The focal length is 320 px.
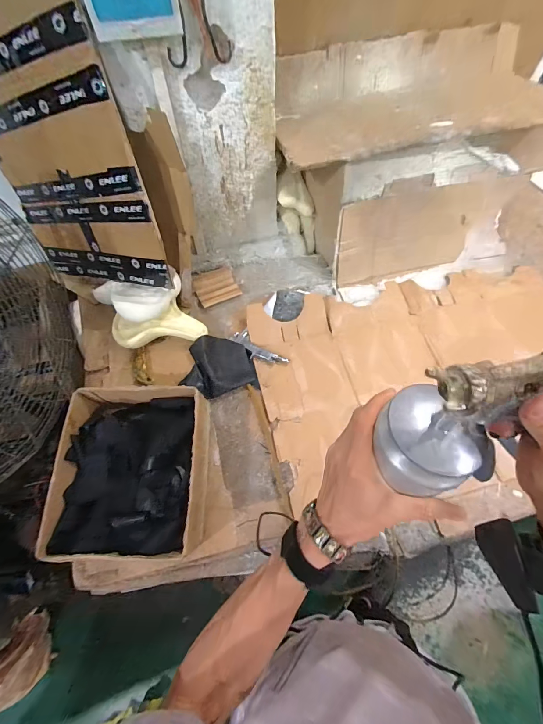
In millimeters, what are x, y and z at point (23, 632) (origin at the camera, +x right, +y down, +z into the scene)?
(-765, 836, 979)

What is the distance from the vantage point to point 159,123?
616mm

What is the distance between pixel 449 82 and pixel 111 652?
2198mm

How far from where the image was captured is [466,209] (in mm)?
982

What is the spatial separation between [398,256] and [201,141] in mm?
656

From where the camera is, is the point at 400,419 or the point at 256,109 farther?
the point at 256,109

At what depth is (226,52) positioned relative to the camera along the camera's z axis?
617 millimetres

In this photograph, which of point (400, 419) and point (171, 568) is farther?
point (171, 568)

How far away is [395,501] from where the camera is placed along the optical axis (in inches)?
11.71

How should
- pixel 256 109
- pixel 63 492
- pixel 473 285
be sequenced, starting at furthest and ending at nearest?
pixel 473 285 > pixel 256 109 > pixel 63 492

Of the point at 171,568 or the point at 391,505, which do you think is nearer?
the point at 391,505

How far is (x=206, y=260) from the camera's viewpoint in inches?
39.48

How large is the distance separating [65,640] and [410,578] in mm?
1385

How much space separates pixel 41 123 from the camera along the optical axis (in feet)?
2.278

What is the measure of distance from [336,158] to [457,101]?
0.709 metres

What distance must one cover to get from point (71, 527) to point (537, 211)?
1.851m

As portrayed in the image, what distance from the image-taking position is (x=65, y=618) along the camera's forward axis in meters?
1.241

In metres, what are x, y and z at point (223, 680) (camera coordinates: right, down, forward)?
(-0.050, 0.326, 0.325)

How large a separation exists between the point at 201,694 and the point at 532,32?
6.067 feet

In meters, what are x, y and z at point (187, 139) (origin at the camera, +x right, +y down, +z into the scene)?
(-0.193, -0.508, 0.723)

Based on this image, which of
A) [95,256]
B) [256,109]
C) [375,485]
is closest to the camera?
[375,485]

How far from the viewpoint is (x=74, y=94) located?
0.601 m

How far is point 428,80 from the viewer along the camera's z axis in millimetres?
1019
